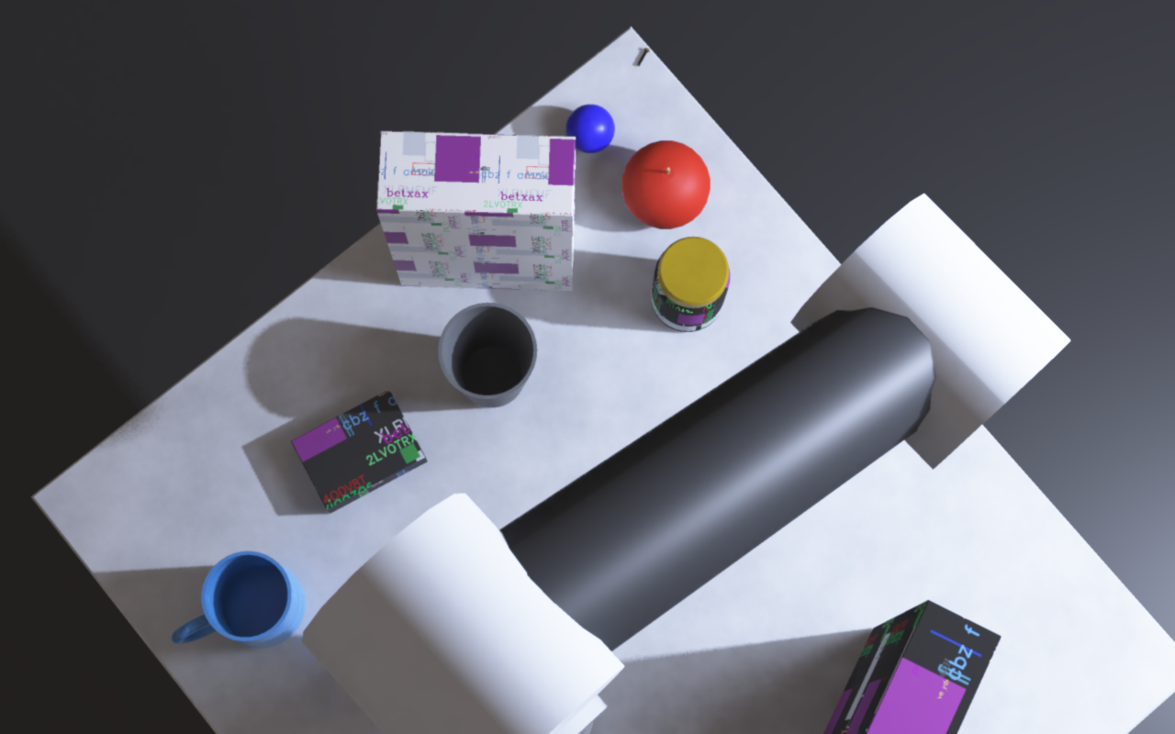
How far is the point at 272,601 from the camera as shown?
167.0 centimetres

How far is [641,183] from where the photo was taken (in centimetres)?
168.4

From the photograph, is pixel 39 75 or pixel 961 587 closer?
pixel 961 587

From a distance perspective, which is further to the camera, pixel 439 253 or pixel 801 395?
pixel 439 253

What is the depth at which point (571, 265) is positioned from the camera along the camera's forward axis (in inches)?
64.76

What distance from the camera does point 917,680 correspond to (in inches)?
55.31

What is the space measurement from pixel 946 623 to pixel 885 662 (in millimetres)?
85

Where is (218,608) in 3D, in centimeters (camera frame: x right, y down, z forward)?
(-30.4, 20.0, 165.0)

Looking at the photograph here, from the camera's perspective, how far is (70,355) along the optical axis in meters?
2.48

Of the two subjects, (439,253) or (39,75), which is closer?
(439,253)

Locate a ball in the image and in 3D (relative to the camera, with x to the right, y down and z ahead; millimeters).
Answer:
(590, 127), at (3, -206, 1717)

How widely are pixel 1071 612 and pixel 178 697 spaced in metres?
1.17

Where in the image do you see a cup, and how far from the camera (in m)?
(487, 353), 1.715 m

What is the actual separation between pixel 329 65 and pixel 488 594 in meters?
1.74

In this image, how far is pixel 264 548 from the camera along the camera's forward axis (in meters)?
1.68

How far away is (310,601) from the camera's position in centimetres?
167.4

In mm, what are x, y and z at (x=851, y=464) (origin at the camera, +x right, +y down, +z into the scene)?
(138, 51, 1043)

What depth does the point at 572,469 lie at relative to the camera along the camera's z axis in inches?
66.89

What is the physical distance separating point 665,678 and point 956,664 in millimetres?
326
